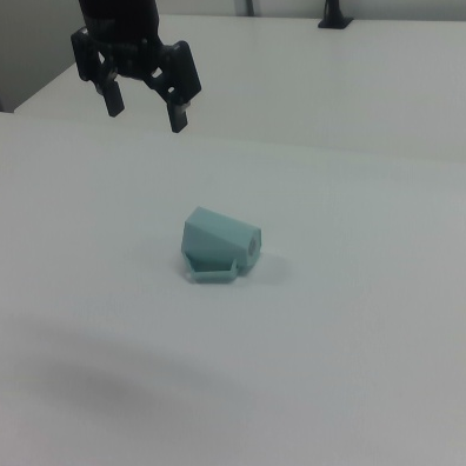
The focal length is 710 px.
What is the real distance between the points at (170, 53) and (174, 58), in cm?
0.6
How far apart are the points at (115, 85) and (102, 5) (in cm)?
14.0
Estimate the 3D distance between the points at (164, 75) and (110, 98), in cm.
9.3
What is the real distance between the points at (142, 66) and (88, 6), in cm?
8.1
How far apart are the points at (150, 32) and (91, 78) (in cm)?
12.0
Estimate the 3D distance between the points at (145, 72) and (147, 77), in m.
0.005
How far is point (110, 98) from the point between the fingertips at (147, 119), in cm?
4.9
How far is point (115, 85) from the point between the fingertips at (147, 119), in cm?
5.4
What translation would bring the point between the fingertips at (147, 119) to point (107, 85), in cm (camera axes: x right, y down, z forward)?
-4.4, -3.8, -0.3
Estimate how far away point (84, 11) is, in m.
0.704
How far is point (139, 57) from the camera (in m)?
0.732
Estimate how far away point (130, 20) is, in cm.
69.4
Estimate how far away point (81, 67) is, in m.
0.793
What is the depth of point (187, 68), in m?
0.723
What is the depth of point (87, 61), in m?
0.786
